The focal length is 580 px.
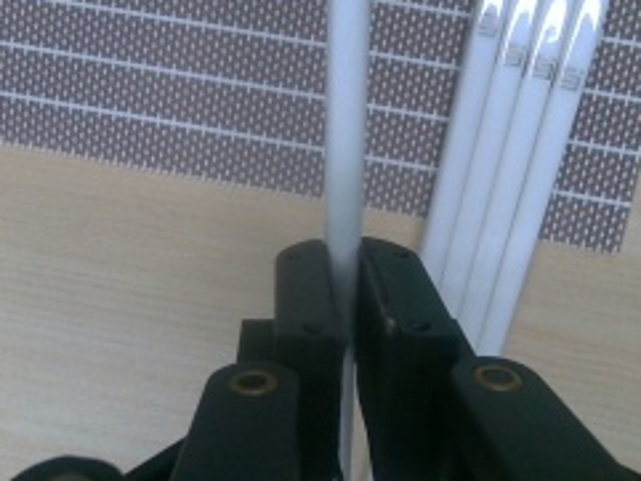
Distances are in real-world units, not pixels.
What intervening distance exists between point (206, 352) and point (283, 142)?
0.061m

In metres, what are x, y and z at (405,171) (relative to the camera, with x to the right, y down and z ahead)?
(0.022, -0.018, 0.151)

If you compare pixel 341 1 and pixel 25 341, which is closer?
pixel 341 1

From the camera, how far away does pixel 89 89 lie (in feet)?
0.488

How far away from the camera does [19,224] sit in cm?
15.4

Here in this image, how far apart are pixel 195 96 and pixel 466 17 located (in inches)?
2.80

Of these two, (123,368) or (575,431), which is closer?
(575,431)

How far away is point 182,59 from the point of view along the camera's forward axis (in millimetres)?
148

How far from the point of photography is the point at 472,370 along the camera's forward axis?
0.241 ft

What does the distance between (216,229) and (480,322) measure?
0.072m

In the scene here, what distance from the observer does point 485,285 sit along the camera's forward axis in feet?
0.485

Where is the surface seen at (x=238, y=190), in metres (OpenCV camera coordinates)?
(-0.022, -0.013, 0.152)

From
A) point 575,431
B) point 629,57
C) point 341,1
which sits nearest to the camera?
point 575,431

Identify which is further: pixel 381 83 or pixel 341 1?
pixel 381 83

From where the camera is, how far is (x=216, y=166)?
15.1cm

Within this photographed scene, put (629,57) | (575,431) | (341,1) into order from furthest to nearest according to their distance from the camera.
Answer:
(629,57)
(341,1)
(575,431)

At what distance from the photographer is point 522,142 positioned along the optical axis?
0.467 ft

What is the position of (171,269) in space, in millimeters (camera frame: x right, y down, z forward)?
(-41, 8, 155)

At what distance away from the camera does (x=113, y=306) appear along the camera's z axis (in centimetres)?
15.7

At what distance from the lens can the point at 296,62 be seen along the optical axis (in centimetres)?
14.8

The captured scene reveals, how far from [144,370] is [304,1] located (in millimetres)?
108

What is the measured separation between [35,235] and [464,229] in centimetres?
11.4
